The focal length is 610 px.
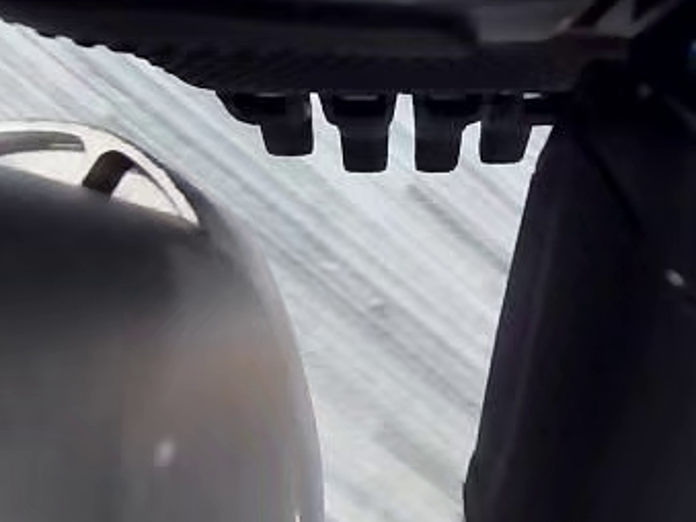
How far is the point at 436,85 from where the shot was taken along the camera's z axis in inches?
2.88

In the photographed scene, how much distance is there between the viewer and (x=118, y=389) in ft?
0.281

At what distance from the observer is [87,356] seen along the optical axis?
8.0cm

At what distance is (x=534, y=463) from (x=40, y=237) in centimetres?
6.4

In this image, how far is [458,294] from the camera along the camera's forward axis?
64.2 cm

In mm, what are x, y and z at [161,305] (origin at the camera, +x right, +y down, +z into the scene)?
(-35, 8, 121)

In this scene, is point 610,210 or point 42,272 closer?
point 610,210

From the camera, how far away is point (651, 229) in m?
0.047

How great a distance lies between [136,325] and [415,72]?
0.197ft

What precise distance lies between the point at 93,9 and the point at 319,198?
57.3cm

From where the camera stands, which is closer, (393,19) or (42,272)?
(393,19)

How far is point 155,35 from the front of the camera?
65 millimetres

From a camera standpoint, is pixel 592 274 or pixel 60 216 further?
pixel 60 216

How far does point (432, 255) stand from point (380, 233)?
0.194ft

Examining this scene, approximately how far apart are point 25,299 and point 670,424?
6.6 centimetres

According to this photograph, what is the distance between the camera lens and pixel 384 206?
63.7cm

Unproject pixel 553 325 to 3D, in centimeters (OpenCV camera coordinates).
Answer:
(2.0, 0.6, 5.9)

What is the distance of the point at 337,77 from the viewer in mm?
76

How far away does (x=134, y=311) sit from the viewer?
0.100 m

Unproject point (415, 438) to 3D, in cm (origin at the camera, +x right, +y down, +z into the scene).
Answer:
(7.0, 18.1, 64.3)
